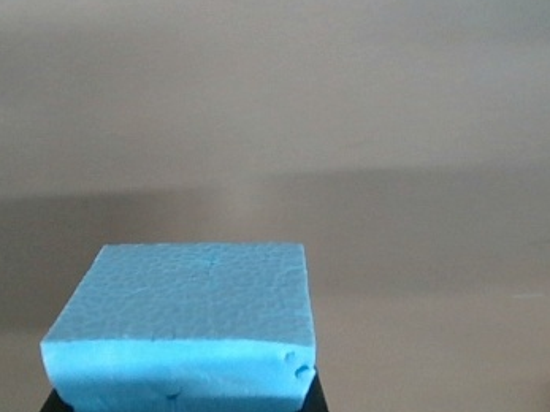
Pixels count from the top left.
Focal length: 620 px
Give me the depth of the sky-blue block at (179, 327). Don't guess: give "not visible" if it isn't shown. I'd estimate 13.4 centimeters.
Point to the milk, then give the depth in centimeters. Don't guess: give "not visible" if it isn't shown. not visible
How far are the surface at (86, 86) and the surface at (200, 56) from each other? Best guess: 5.0 centimeters.
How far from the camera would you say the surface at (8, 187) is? Close to 26.7 centimeters.
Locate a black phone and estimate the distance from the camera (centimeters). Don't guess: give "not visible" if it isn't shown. not visible
